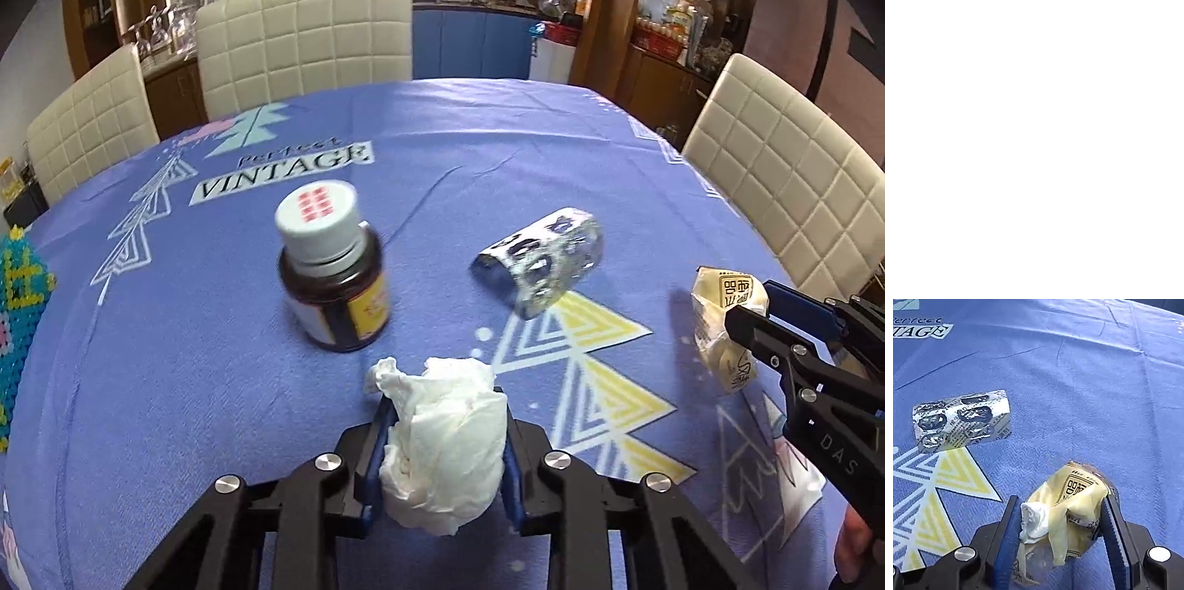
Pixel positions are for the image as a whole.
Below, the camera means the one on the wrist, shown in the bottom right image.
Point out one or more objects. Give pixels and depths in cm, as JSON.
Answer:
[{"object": "crumpled yellow wrapper", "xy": [1071, 504], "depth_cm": 11.5}, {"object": "table", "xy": [1106, 345], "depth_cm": 30.5}, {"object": "used silver blister pack", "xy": [961, 422], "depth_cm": 19.1}]

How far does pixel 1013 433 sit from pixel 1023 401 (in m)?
0.039

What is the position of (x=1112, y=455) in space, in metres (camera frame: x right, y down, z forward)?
(0.056, 0.008, 0.198)

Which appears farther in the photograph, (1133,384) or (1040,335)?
(1040,335)

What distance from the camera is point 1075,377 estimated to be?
257 mm

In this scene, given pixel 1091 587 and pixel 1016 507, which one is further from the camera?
pixel 1091 587

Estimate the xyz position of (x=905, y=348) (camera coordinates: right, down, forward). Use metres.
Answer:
(-0.165, -0.116, 0.286)

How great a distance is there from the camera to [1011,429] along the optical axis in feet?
0.691

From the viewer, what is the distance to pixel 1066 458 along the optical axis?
7.69 inches

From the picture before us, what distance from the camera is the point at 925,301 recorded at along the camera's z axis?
1.270 feet

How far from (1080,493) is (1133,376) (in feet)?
0.623

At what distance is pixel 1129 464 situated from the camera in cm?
19.4

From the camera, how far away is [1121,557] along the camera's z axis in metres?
0.076

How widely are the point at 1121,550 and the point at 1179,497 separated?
0.125 metres

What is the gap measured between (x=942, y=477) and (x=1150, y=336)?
1.066ft

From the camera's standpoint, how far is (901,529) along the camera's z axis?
152 mm

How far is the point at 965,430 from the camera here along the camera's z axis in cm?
19.3
